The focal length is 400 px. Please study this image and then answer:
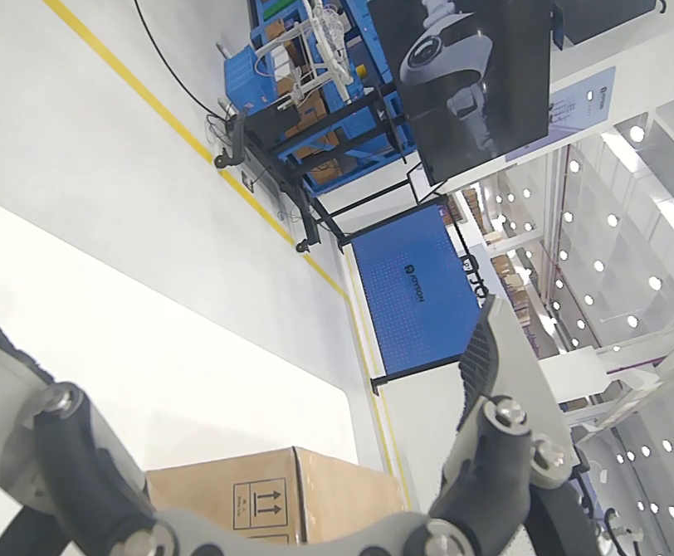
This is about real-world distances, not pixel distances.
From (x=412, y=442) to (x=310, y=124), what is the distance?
8.070 ft

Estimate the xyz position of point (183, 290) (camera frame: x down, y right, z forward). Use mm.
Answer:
(51, -608, 1520)

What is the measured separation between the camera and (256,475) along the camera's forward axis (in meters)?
0.30

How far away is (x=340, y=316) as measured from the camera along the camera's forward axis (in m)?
3.30

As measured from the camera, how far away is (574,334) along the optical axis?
6.08m

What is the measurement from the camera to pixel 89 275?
1.211 ft

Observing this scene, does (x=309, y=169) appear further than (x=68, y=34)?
Yes

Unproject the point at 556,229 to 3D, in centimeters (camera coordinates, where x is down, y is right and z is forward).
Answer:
(-69.3, 312.7, 596.0)

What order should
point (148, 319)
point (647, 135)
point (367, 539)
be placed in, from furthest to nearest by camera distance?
point (647, 135) → point (148, 319) → point (367, 539)

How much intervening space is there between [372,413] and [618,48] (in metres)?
3.29

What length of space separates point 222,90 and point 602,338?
20.114 ft

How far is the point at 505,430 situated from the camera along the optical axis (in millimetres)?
83

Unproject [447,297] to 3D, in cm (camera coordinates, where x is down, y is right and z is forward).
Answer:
(16.5, 92.6, 345.4)

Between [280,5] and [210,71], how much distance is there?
1835 millimetres

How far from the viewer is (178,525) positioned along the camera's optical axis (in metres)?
0.06

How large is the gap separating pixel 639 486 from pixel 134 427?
25.011 feet

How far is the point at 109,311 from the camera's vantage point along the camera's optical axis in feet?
1.24

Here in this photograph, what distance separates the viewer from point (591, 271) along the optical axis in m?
6.14

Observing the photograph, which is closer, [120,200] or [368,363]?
[120,200]

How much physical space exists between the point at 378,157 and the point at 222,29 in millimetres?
1682

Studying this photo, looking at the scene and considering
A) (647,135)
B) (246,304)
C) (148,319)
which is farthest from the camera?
(647,135)

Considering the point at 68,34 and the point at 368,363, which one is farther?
the point at 368,363

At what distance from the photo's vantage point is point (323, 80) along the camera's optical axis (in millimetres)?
2513
